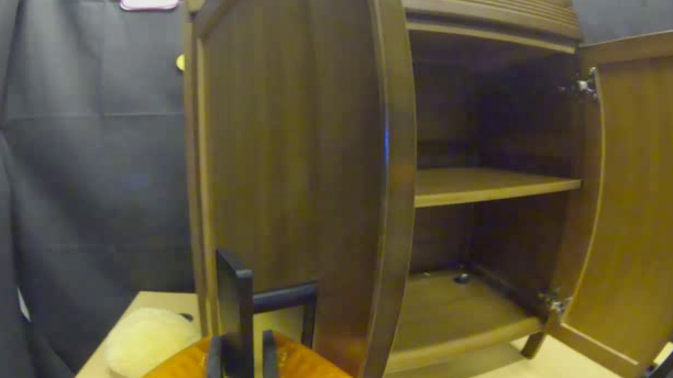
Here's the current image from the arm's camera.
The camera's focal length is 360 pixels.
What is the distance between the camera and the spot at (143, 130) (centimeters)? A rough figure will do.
~88 cm.

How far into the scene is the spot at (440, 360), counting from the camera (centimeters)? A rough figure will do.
~54 cm.

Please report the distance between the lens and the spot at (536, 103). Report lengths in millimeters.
~609 mm.

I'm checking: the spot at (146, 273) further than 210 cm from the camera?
No.

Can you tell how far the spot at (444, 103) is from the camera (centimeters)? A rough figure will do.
~79 cm.

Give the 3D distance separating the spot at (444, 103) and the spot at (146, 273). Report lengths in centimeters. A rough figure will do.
~101 cm.

